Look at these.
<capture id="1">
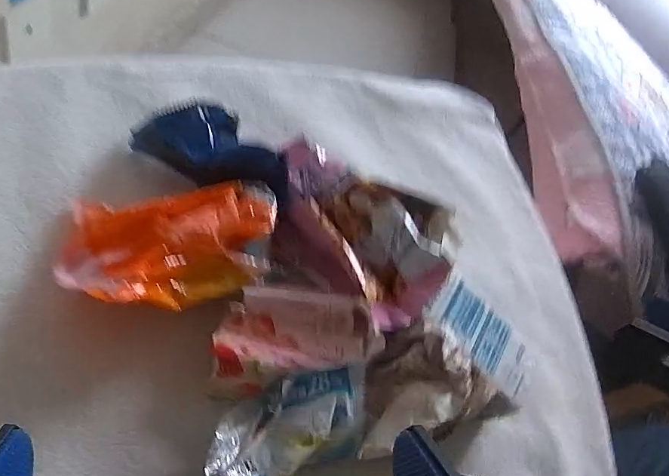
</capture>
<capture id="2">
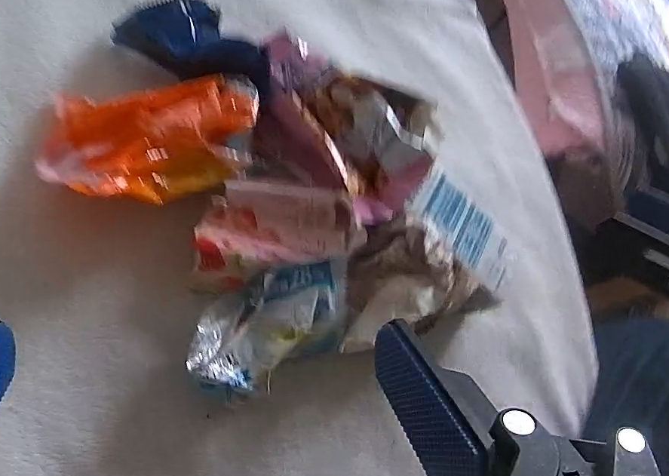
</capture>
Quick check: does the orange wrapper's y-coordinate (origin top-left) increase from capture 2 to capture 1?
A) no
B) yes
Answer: B)
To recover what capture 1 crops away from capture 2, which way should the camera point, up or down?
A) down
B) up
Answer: A)
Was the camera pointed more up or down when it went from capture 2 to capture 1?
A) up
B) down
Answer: A)
